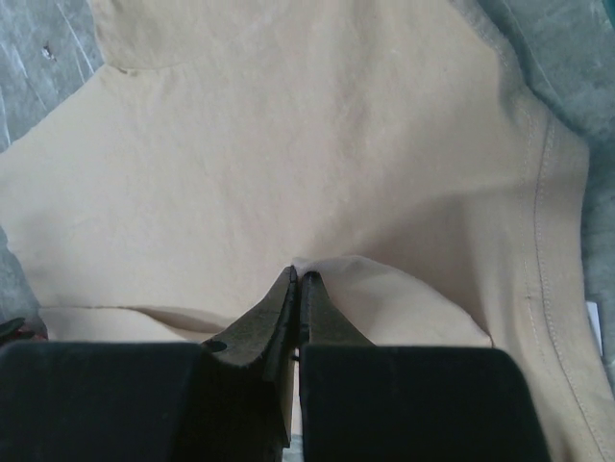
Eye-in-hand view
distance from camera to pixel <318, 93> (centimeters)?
21.6 centimeters
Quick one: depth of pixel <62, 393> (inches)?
1.2 inches
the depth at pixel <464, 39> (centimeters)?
17.0 centimeters
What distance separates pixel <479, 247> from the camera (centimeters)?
19.7 centimeters
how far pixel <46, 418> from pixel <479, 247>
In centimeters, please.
19.8 centimeters
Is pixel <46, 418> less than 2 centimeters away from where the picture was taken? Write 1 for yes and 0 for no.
0
